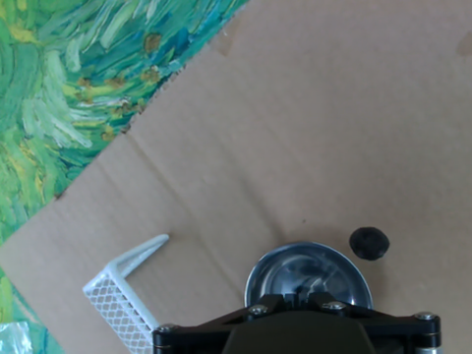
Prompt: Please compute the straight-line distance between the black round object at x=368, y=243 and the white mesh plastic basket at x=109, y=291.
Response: About 6 in

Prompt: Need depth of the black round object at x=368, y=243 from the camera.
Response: About 10 in

